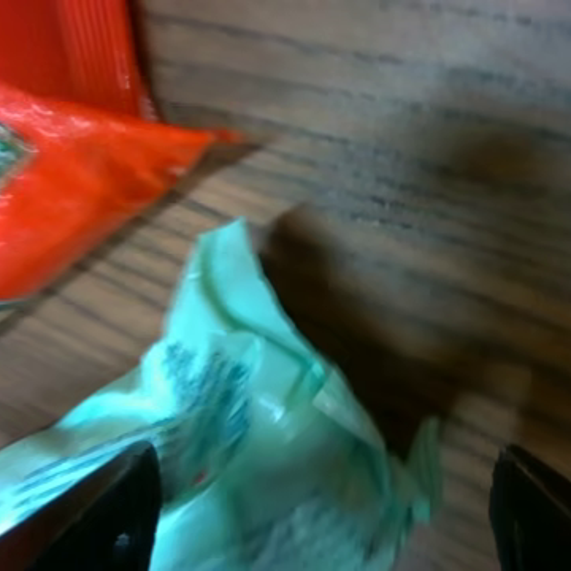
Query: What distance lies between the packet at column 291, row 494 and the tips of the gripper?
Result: approx. 9mm
